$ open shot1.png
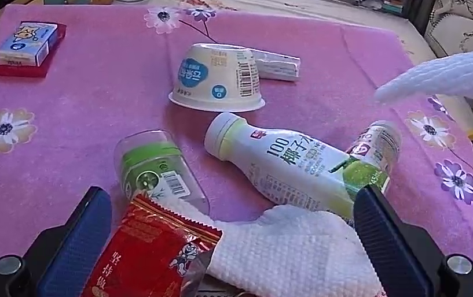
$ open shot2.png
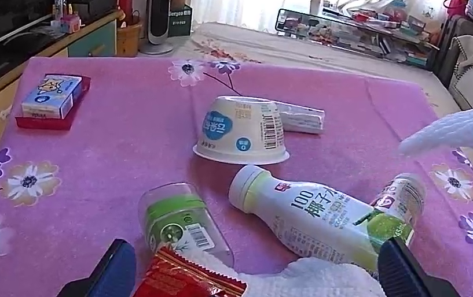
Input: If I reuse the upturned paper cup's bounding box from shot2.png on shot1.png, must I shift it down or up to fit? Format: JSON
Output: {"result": "up"}
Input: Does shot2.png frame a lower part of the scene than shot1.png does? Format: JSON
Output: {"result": "no"}
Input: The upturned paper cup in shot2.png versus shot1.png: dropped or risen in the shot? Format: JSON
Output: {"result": "dropped"}
